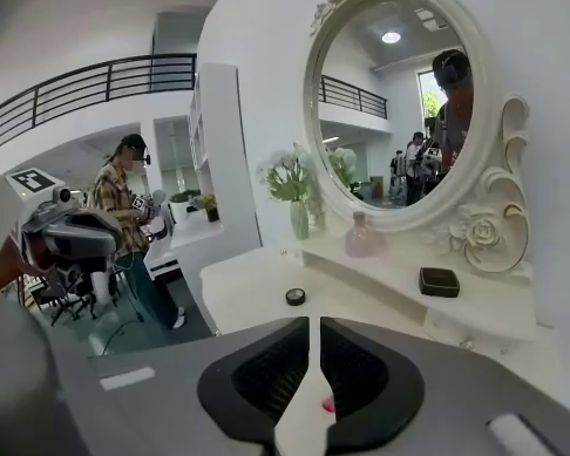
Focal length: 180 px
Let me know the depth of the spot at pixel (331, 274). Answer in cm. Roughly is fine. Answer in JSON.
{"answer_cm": 51}
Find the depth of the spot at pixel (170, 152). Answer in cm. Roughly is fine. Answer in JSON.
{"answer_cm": 324}
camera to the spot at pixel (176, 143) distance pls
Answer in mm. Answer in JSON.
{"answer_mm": 3258}
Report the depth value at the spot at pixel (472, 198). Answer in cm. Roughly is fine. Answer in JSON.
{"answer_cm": 20}
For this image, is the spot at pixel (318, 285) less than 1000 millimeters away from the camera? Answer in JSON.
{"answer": true}
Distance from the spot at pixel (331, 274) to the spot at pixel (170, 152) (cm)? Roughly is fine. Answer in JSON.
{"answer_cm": 405}
